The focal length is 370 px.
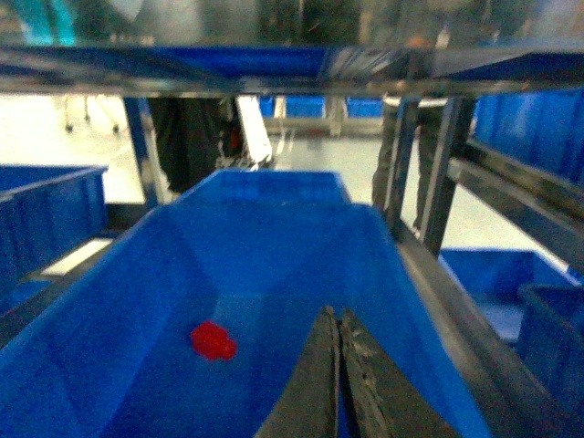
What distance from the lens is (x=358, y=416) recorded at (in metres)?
0.079

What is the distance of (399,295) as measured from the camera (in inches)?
13.92

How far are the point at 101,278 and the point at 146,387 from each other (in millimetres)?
154

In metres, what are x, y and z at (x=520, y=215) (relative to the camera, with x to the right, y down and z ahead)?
(0.380, -0.020, 0.620)

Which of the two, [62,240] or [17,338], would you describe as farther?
[62,240]

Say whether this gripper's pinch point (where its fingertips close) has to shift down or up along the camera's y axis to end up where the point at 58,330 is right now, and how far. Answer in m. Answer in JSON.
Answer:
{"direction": "down", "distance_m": 0.066}

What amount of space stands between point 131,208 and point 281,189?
1.431 ft

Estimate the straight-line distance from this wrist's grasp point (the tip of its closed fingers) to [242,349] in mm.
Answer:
438

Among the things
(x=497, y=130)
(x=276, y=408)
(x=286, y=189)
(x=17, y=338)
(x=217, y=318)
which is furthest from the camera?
(x=286, y=189)

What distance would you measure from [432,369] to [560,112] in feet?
1.952

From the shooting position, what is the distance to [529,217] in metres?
0.595

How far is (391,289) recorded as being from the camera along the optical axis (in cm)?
38.7

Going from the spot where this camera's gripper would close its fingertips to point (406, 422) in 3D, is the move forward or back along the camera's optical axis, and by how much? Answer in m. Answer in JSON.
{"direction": "back", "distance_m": 0.038}

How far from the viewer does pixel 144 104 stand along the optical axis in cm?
92.5

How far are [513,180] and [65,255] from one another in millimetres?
999

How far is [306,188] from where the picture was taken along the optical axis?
40.18 inches

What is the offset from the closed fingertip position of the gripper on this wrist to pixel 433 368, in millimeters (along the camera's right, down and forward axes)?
(88, 77, 158)

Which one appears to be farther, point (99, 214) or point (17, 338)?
point (99, 214)

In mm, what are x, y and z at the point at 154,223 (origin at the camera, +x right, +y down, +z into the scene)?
(-203, -6, 522)

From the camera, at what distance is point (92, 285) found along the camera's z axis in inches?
14.41

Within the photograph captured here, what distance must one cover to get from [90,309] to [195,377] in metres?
0.167

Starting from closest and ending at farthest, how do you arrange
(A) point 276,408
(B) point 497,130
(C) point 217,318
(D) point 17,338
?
(A) point 276,408, (D) point 17,338, (C) point 217,318, (B) point 497,130

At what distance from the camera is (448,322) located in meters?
0.635

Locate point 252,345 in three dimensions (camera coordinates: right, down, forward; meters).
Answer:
(-0.063, 0.165, 0.513)

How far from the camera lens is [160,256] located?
527mm

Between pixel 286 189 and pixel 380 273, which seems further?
pixel 286 189

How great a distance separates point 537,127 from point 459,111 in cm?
18.6
